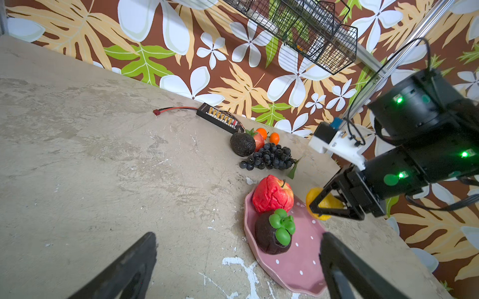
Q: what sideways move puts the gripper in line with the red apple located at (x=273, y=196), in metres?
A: Probably 0.062 m right.
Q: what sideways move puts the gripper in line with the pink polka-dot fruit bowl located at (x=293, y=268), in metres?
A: Probably 0.091 m right.
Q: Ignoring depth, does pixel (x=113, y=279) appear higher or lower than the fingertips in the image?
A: Pixel (x=113, y=279) is lower in the image.
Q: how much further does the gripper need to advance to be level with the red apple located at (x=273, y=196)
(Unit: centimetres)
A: Approximately 16.4 cm.
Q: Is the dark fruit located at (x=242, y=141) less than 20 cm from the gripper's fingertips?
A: nope
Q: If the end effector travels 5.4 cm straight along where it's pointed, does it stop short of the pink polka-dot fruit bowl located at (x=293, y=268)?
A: yep
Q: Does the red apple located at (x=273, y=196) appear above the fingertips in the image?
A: Yep.
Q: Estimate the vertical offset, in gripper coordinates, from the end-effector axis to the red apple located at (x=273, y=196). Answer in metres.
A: In the gripper's own frame, the vertical correction needed to align with the red apple located at (x=273, y=196) is 0.116 m down.
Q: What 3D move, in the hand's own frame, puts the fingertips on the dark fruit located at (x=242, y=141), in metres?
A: Move 0.010 m right, 0.092 m down and 0.326 m forward.
